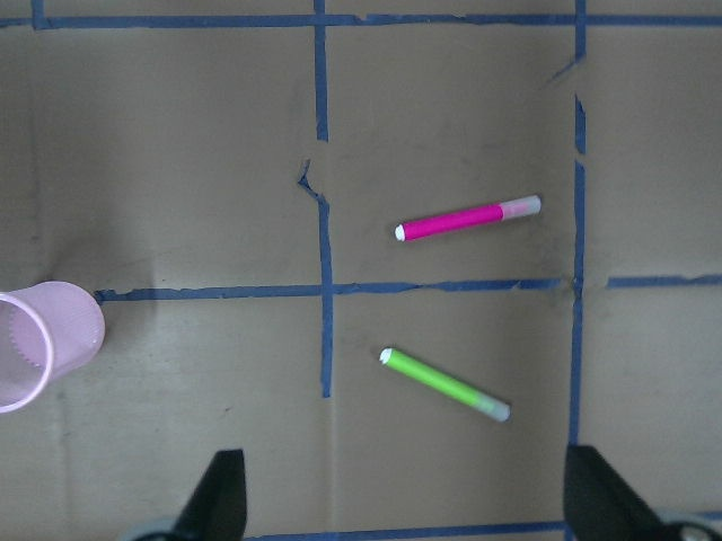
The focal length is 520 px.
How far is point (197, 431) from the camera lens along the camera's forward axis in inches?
19.12

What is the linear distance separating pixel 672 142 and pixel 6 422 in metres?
0.671

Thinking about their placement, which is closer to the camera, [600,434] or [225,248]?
[225,248]

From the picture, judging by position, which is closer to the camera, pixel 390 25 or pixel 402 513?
pixel 390 25

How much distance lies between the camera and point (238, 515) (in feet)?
0.452

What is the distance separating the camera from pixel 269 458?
0.492 meters

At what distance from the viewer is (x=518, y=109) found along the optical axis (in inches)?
18.84

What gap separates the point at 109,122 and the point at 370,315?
11.35 inches

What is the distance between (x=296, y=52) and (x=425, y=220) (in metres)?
0.189

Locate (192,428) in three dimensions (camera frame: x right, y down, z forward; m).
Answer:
(-0.163, 0.151, 0.485)

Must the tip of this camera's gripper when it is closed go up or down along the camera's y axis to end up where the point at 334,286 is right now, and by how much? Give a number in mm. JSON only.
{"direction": "up", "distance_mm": 42}

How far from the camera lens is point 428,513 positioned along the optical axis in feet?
1.659

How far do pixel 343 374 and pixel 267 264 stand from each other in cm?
12.5

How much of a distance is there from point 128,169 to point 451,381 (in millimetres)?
350

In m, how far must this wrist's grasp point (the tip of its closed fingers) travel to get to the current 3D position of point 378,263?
0.329

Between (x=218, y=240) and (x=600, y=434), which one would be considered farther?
(x=600, y=434)

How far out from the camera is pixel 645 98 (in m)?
0.484

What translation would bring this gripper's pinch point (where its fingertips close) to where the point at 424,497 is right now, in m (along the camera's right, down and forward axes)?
(0.045, 0.163, 0.344)

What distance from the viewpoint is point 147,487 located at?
1.598 feet

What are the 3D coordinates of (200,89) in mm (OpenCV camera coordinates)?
(-148, -157, 460)

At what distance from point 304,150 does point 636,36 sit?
324mm

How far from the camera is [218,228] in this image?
0.471m

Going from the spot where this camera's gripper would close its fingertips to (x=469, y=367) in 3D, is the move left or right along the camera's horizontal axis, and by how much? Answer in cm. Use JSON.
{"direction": "right", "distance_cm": 8.7}

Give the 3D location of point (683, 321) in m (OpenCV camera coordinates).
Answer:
(0.306, 0.053, 0.504)

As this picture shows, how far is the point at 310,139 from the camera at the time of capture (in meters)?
0.470
